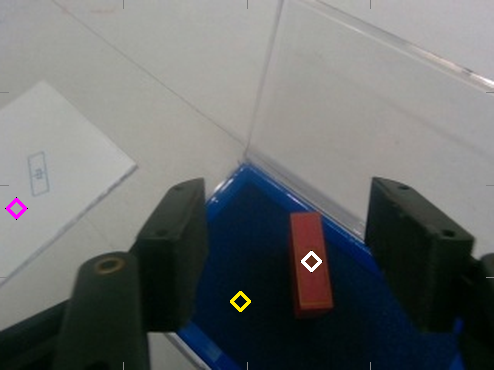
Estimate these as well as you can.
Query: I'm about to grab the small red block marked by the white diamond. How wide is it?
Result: That'd be about 0.013 m.
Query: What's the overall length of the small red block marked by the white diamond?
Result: It's 0.039 m long.
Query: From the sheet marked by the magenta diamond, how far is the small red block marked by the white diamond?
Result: Straight line: 0.169 m.
